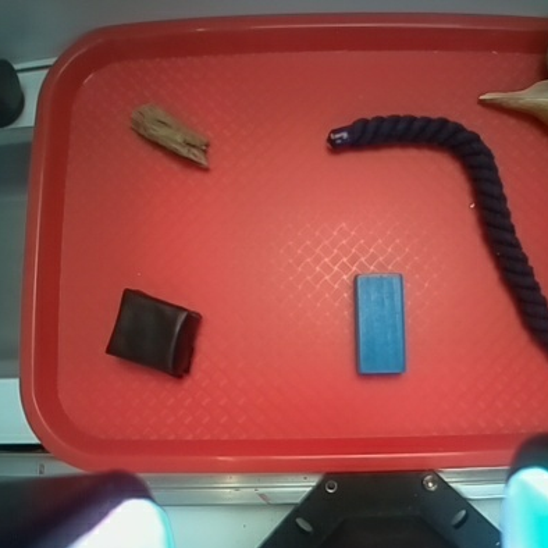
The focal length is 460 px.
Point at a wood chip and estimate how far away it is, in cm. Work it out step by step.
Pixel: (171, 135)
Edge pixels: (134, 112), (206, 155)
Span in pixels = sqrt((206 - 134)**2 + (155 - 112)**2) = 84 px
Real span ~ 5.6 cm
Distance = focal length * real span / span in pixels = 460 * 5.6 / 84 = 30.7 cm
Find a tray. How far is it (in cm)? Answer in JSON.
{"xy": [338, 417], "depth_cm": 28.8}
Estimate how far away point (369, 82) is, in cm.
30.5
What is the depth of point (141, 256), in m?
0.295
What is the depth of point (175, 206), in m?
0.298
